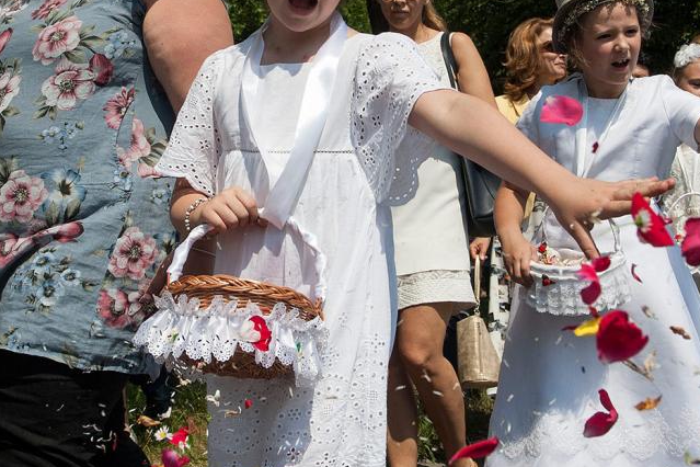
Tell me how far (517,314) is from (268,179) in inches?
56.2

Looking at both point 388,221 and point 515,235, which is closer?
point 388,221

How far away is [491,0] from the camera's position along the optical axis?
57.6ft

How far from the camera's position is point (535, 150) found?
8.53 ft

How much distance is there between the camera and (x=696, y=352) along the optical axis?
3.80 metres

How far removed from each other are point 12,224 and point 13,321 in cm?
27

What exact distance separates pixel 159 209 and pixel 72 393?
20.7 inches

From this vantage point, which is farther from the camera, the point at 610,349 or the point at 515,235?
the point at 515,235

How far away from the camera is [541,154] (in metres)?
2.59

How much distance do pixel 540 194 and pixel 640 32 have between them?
1858mm

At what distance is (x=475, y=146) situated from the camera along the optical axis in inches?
106

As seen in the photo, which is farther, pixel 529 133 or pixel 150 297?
pixel 529 133

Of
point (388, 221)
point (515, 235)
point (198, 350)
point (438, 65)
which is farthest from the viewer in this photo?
point (438, 65)

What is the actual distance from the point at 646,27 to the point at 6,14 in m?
2.26

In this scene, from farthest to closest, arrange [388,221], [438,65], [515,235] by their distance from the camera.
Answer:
[438,65] > [515,235] > [388,221]

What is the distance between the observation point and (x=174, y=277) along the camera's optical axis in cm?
275

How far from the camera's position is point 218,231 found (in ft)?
9.48

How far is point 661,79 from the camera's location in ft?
13.3

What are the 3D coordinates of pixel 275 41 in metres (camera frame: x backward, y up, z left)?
(-3.09, 0.50, 0.20)

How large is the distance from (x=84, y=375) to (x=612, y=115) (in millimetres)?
2034

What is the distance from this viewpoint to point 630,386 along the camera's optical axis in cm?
370

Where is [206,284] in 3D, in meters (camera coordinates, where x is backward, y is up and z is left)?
(-2.60, -0.11, 0.31)

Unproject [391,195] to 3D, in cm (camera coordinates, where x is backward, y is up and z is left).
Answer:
(-304, 10, -11)
